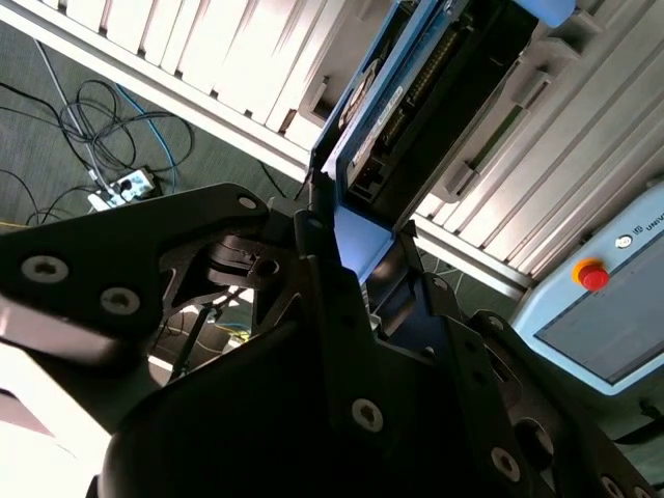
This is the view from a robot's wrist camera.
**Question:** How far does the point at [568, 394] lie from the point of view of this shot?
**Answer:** About 0.101 m

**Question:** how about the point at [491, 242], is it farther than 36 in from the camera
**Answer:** No

